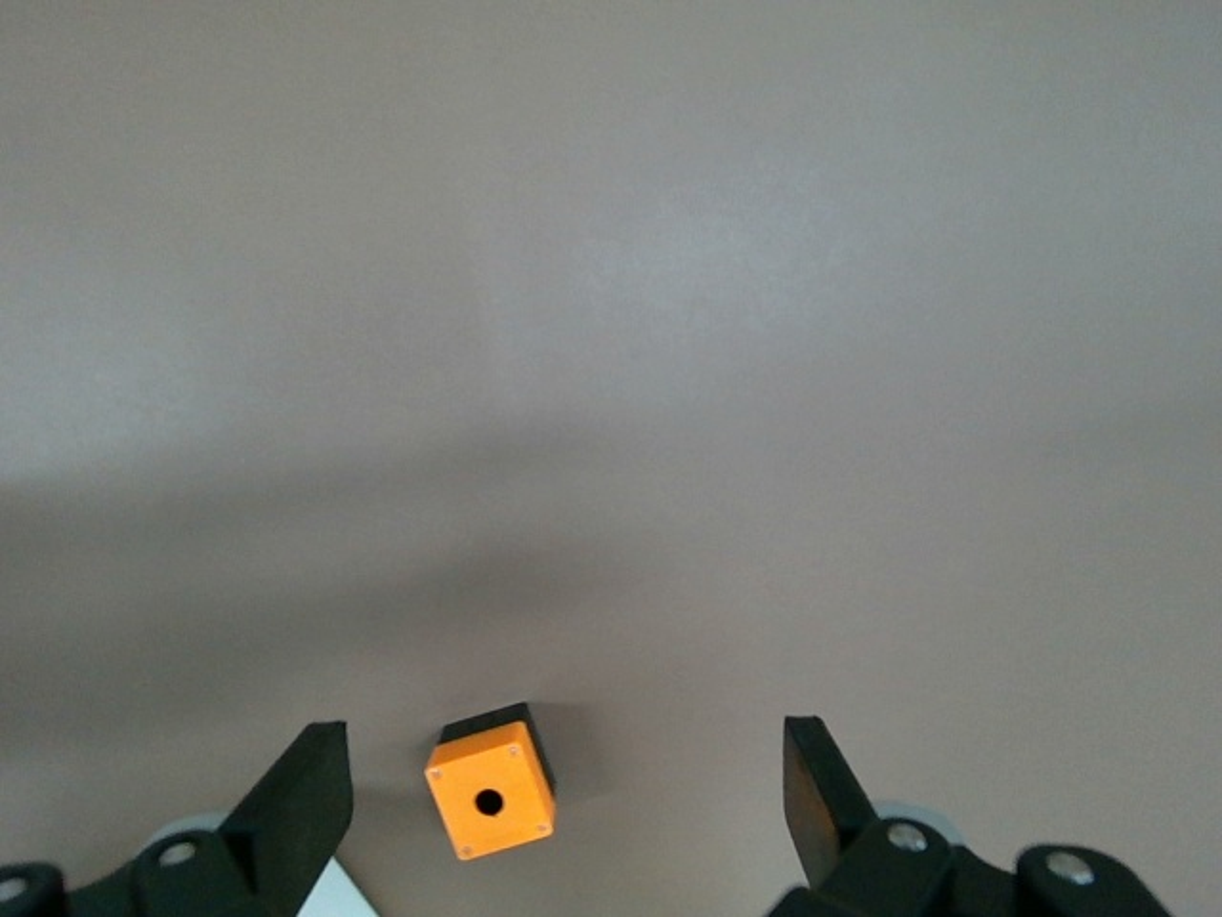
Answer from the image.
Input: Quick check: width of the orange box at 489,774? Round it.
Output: Approx. 8 cm.
